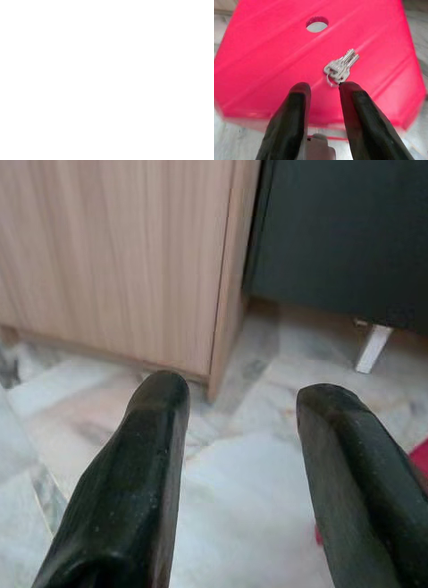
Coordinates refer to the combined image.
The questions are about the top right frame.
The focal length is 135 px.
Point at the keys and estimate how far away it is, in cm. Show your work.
Pixel: (340, 67)
Endpoints: (337, 59), (348, 77)
Apparent span = √((348 - 337)² + (77 - 59)²) = 21 px
Real span ≈ 2.6 cm
Depth = focal length · real span / apparent span = 135 · 2.6 / 21 = 16.7 cm
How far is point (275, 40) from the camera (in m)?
0.181
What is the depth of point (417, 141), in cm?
54.0
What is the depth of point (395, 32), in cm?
18.2
